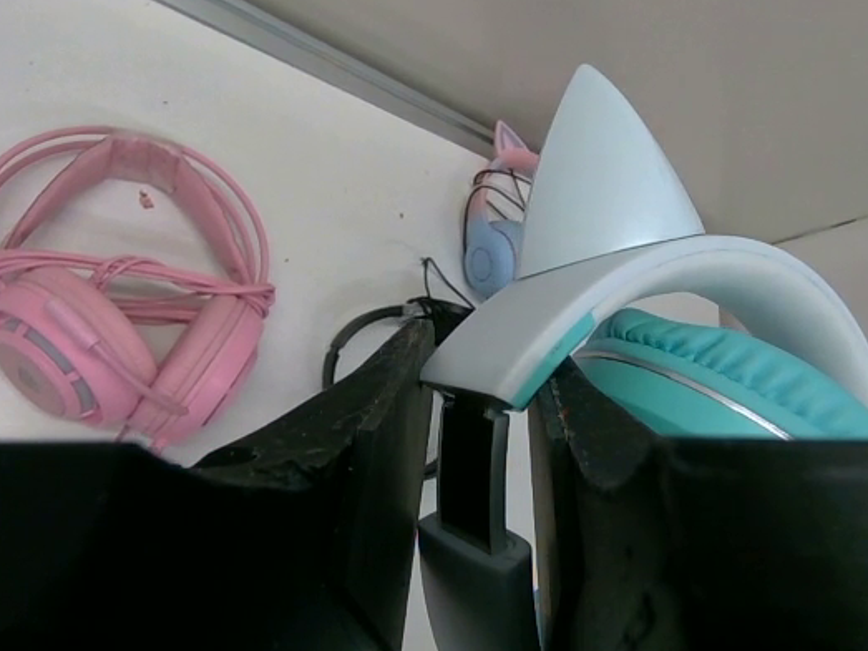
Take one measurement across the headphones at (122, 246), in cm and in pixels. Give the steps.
Physical span ~ 19.5 cm
Opposite edges: (72, 419), (154, 140)
Apparent span = sqrt((154 - 72)**2 + (419 - 140)**2) = 291 px
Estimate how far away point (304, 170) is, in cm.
58.1
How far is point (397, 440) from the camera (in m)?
0.083
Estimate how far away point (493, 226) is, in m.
0.642
